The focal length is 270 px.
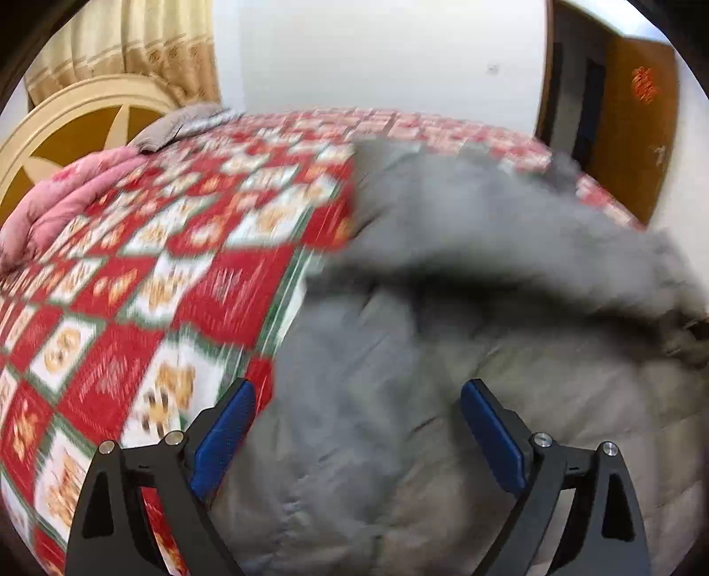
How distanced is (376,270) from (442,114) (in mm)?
2214

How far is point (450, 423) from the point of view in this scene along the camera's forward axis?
0.329 ft

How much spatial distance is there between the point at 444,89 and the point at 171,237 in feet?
7.173

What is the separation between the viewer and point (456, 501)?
78 millimetres

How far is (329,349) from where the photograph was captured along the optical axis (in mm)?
118

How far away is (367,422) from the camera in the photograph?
0.314ft

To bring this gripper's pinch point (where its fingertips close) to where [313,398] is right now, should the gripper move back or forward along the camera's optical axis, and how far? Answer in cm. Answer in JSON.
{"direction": "back", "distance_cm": 3.0}

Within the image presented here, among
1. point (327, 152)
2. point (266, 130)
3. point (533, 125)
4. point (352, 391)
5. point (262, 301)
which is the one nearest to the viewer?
point (352, 391)

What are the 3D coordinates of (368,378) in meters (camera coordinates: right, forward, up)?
(0.005, 0.108, -0.030)

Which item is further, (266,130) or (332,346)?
(266,130)

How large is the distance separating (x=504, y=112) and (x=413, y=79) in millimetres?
766

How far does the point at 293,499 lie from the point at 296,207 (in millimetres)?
254

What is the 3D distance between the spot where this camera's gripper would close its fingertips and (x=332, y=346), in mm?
22

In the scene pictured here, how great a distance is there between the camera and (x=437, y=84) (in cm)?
149.4

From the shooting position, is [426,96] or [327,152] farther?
[426,96]

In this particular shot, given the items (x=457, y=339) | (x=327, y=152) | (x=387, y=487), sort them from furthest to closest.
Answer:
(x=327, y=152)
(x=457, y=339)
(x=387, y=487)

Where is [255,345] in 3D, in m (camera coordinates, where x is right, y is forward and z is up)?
(-0.056, 0.144, -0.023)

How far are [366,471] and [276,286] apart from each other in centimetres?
13.1

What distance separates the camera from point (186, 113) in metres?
0.889

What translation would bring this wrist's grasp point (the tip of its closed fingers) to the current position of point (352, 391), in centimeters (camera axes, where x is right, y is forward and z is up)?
(-0.1, -2.7, 0.1)

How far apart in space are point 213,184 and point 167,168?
28.6cm

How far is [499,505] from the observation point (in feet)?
0.240

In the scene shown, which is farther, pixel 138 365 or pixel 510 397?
pixel 138 365

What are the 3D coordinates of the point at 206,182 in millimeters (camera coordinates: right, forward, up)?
(-244, 362, 198)

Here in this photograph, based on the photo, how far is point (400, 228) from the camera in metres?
0.132

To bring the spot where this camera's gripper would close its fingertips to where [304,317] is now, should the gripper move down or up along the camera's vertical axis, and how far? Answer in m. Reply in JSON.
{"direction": "up", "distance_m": 0.028}

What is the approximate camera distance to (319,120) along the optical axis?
2.437 feet
